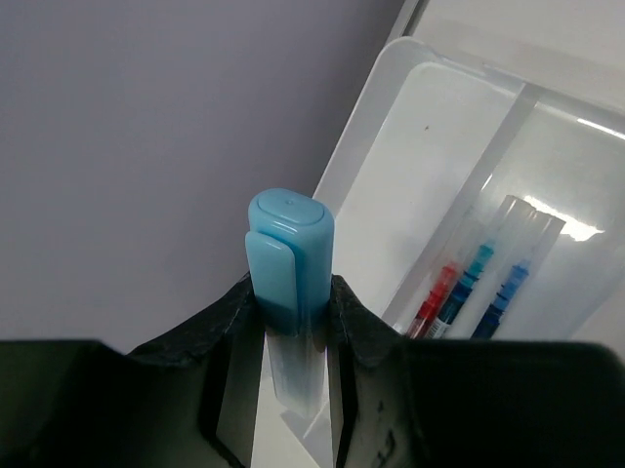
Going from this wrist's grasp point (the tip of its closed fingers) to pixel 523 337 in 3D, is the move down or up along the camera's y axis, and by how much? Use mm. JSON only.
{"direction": "down", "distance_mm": 38}

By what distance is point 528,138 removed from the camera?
0.21m

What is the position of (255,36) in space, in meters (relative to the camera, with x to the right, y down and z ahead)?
(-0.035, -0.122, 0.231)

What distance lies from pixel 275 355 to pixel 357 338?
0.218ft

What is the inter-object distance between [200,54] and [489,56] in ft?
0.54

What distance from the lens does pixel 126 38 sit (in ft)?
0.61

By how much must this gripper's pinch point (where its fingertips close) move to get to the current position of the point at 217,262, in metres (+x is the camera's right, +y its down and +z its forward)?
(-0.073, 0.004, 0.169)

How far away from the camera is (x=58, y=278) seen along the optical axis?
0.23 m

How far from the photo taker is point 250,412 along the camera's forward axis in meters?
0.11

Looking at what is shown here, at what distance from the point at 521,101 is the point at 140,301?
0.28 meters

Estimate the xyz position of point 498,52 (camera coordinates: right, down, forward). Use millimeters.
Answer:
(105, -105, 214)

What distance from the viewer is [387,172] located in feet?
0.85

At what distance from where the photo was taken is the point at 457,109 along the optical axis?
0.23m

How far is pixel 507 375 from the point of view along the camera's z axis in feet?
0.11

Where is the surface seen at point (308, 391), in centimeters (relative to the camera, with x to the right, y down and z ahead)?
(-0.2, 6.3, 15.7)

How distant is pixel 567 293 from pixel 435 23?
0.18 m

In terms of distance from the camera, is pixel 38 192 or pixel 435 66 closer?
pixel 38 192

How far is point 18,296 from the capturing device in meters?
0.22

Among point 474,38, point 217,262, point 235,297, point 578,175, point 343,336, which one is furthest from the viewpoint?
point 217,262

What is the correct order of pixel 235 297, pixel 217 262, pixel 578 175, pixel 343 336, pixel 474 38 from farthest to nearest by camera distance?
pixel 217 262, pixel 474 38, pixel 578 175, pixel 235 297, pixel 343 336

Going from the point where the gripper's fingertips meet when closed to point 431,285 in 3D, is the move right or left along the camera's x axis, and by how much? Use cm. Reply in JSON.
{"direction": "right", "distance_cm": 8.0}

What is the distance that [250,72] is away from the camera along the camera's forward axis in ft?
0.80

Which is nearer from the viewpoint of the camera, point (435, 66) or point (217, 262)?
point (435, 66)

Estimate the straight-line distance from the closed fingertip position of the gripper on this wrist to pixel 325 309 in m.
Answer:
0.03

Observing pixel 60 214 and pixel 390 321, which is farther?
pixel 390 321

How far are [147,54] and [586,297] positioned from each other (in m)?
0.26

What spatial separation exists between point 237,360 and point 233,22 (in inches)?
7.92
